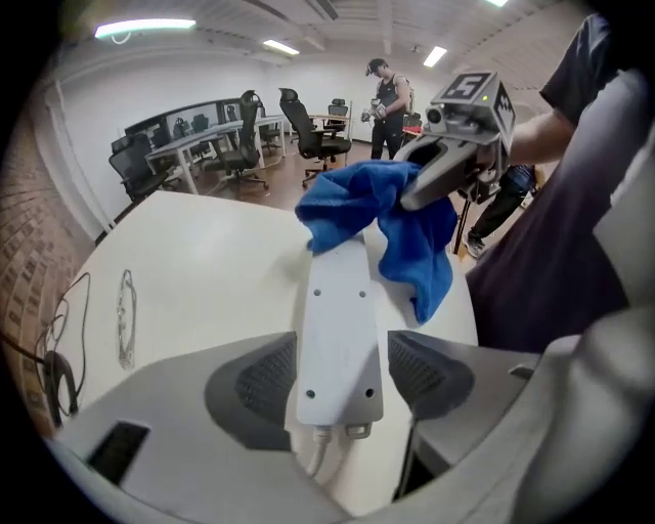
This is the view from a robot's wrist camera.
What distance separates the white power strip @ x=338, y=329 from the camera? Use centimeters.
10.0 cm
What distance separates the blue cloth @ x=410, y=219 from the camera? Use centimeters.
13.8 cm
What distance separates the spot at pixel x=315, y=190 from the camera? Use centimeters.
13.1 cm
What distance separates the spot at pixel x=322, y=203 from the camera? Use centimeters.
12.9 cm
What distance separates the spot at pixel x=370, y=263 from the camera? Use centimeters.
19.2 cm
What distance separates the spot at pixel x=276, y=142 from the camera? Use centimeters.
280.1 cm
